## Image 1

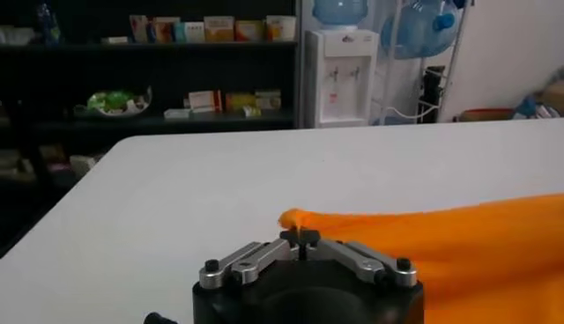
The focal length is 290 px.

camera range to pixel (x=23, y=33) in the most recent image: 1.4 m
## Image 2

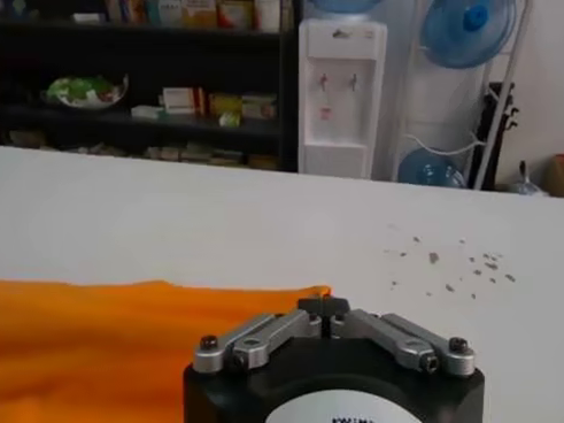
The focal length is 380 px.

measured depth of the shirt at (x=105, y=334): 0.3 m
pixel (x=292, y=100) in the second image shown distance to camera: 1.6 m
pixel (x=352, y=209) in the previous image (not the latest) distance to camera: 0.3 m
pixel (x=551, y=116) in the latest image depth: 1.6 m
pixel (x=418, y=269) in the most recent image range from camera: 0.4 m
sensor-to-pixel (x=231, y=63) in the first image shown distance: 1.6 m
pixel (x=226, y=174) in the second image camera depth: 0.5 m
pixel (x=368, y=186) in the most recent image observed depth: 0.5 m
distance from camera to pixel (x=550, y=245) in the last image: 0.4 m
